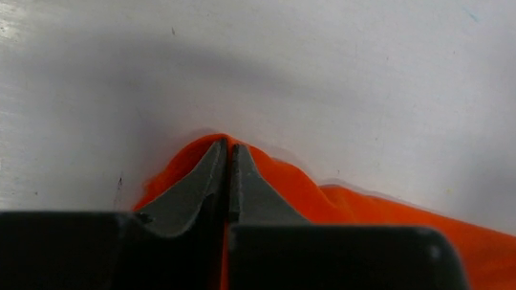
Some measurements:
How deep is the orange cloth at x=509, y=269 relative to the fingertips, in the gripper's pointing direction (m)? 0.009 m
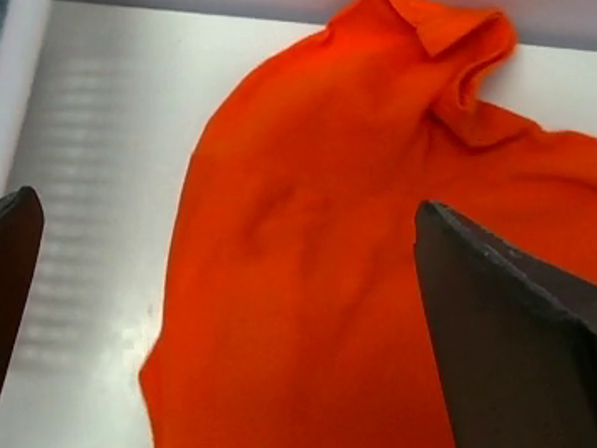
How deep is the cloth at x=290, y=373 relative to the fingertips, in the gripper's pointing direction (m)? 0.028 m
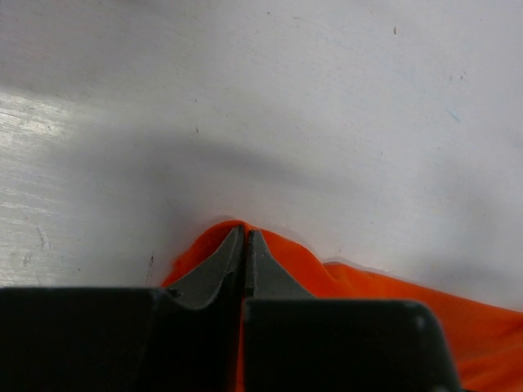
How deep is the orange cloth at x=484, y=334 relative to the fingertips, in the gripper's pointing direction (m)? 0.010 m
